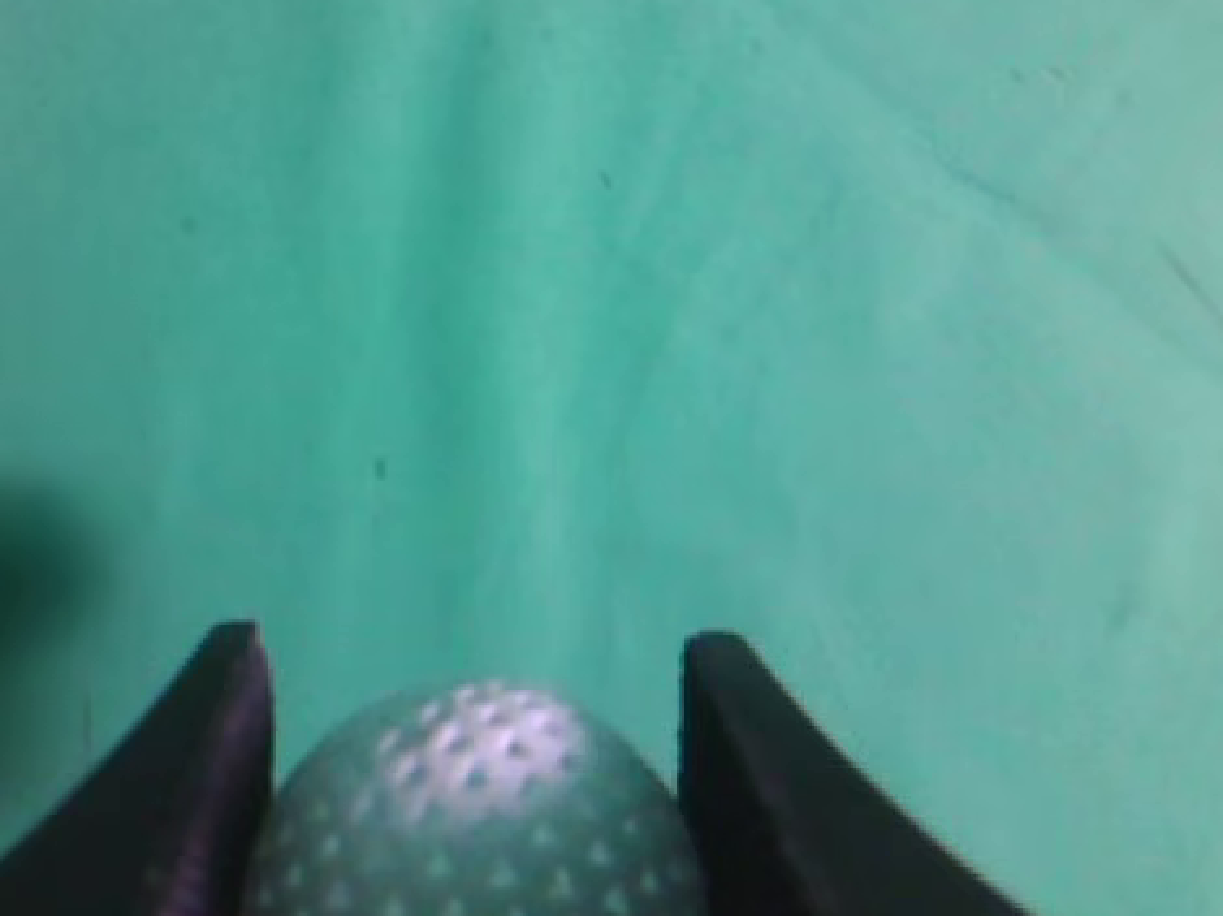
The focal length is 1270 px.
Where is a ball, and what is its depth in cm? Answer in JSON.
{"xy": [469, 860], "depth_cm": 9.2}
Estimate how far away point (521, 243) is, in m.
0.227
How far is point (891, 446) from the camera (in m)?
0.226
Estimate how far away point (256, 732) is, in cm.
10.1
